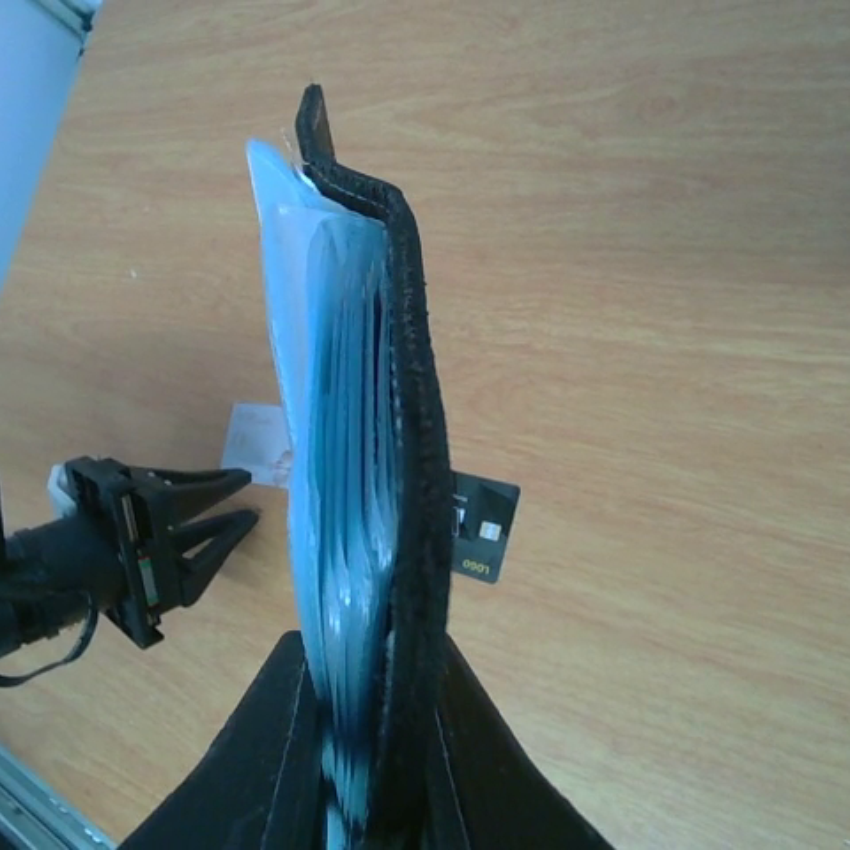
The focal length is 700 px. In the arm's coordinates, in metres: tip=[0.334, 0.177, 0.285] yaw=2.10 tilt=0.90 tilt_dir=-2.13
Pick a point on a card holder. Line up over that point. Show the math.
Card holder: at (369, 443)
Spot straight below the gripper: (666, 651)
Offset right in the image ≈ 0.013 m (measured parallel to the ground, though from here the point appears left of the landing spot)
Offset up in the image ≈ 0.025 m
Image right, in the arm's axes = (cos(yaw), sin(yaw)) = (cos(2.10), sin(2.10)) = (-0.505, 0.863)
Image up, in the arm's axes = (-sin(yaw), cos(yaw)) = (-0.863, -0.505)
Move = offset right × image right + offset up × image up = 0.013 × (-0.505, 0.863) + 0.025 × (-0.863, -0.505) = (-0.028, -0.001) m
Target = tip + move = (0.334, 0.177) + (-0.028, -0.001) = (0.306, 0.176) m
Length of the move = √((-0.028)² + (-0.001)²) = 0.028 m
Lined up already (within 0.02 m)? 0.028 ≥ 0.02, so no
